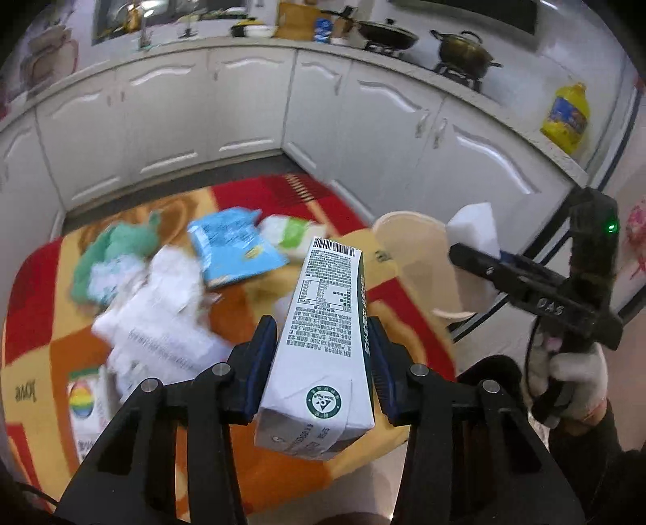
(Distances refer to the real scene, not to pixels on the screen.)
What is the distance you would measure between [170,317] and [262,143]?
141.4 centimetres

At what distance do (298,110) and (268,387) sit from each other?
139.5 cm

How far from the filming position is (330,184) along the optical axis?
1.174m

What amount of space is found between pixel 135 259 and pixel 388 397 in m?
0.229

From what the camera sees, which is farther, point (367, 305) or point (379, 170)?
point (379, 170)

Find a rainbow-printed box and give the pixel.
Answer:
[87, 400]

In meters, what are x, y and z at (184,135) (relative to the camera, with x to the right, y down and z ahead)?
(-0.695, -0.661, 1.011)

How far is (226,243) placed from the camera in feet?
0.781

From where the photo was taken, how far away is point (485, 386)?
6.3cm

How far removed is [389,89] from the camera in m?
0.686

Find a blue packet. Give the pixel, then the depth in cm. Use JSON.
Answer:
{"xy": [229, 250], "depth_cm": 23.5}

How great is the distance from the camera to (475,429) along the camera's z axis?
54 mm

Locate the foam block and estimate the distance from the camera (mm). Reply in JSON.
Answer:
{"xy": [474, 241], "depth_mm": 164}

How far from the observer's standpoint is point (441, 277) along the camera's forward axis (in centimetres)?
55.9

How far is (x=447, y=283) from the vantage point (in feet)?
1.786

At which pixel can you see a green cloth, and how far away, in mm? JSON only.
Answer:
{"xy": [113, 250], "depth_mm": 187}

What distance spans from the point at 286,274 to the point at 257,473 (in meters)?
0.199

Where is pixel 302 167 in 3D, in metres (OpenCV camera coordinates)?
(-0.104, -0.569, 1.386)

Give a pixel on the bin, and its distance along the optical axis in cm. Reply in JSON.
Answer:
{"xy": [408, 250], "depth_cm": 58.4}

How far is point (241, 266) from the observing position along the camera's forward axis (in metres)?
0.227

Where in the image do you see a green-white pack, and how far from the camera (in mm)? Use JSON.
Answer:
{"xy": [290, 238], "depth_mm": 272}

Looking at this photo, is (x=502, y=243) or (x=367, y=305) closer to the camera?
(x=367, y=305)

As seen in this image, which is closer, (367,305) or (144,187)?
(367,305)
